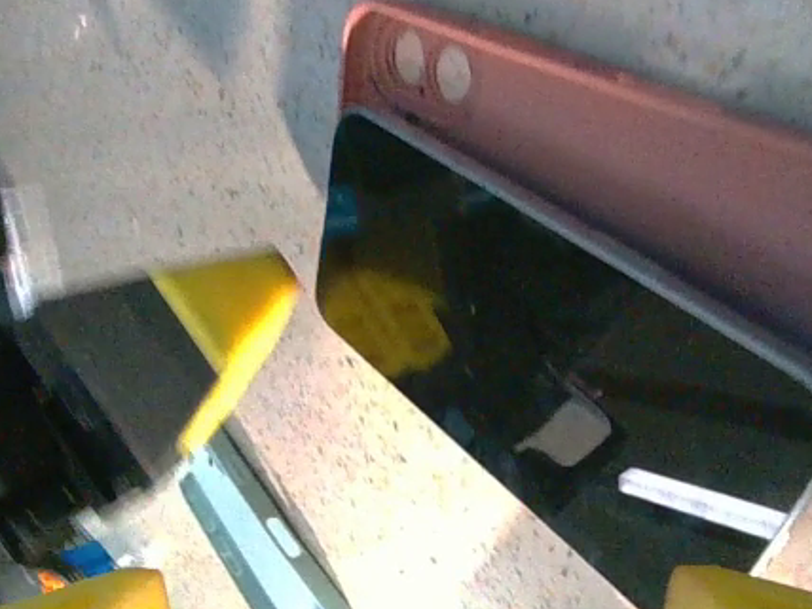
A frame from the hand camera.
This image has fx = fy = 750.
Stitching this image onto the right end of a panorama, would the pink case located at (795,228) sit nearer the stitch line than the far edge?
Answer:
no
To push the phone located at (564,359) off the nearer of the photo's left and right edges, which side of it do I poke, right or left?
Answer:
left
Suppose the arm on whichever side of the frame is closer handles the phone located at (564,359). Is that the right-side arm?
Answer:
yes
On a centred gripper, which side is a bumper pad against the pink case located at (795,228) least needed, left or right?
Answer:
left
